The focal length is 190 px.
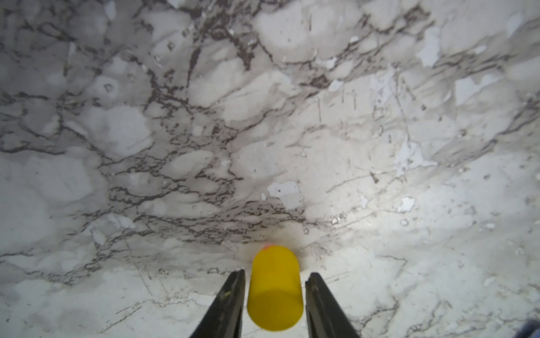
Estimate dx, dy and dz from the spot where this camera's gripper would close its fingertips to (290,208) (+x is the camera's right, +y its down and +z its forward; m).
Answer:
(0.009, -0.033, 0.001)

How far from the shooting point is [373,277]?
105 millimetres

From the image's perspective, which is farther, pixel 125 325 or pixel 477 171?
pixel 125 325

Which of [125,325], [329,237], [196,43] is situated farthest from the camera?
[125,325]

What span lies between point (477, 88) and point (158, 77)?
0.444 feet

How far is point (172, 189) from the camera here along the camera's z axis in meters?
0.10

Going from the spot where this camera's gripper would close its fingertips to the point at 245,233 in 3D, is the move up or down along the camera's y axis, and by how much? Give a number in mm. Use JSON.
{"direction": "up", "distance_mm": 20}

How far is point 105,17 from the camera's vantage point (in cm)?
7.7

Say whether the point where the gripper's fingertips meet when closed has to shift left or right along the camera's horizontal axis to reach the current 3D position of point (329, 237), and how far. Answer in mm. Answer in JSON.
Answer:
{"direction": "right", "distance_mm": 30}

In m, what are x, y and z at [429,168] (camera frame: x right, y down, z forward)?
(0.073, -0.002, 0.088)

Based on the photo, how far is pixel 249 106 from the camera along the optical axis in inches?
3.31

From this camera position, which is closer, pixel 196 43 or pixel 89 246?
pixel 196 43

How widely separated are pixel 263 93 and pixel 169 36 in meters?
0.04

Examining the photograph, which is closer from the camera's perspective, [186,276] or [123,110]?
[123,110]

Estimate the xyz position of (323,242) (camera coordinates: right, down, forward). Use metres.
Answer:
(0.027, 0.035, 0.101)

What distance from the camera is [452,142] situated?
0.09 meters

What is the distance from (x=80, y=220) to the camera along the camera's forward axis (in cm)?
10.3

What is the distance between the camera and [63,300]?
0.390 feet

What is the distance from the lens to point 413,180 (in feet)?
0.29

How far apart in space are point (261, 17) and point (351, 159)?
68 millimetres

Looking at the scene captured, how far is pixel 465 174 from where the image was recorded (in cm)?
8.8

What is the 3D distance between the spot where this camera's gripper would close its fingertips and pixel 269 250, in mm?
13

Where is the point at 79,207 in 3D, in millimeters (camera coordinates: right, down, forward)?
(-103, 17, 101)

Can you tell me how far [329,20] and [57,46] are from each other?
4.50 inches

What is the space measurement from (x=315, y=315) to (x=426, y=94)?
0.10 metres

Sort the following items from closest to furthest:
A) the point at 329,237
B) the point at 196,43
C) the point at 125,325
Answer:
the point at 196,43 → the point at 329,237 → the point at 125,325

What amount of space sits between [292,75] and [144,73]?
0.211 feet
